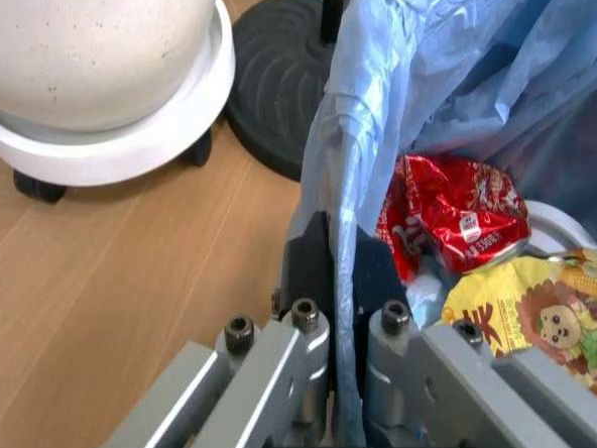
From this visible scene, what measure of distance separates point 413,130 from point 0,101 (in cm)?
44.4

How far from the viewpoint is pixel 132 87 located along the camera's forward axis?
1.281 feet

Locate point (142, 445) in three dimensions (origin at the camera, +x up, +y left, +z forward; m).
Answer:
(-0.032, 0.030, 0.063)

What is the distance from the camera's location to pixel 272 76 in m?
0.575

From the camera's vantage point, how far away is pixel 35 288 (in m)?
0.442

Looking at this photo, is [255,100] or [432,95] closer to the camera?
[432,95]

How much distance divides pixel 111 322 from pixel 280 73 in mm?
395

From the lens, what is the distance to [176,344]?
42.0cm

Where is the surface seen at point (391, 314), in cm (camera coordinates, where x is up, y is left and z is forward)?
(-1.8, -2.5, 8.6)

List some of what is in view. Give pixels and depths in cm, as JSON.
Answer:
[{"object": "yellow wrapper", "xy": [533, 310], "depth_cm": 17.9}, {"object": "red packet", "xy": [451, 210], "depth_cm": 19.8}]

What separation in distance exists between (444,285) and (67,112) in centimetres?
41.9

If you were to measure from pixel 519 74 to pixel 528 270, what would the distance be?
3.32 inches

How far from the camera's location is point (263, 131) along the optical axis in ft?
1.782

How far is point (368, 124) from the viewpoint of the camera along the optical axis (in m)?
0.107

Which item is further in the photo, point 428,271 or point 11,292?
point 11,292

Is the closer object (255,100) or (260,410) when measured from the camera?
(260,410)

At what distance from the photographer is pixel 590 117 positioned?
17.7cm

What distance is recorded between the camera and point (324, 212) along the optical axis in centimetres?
12.2
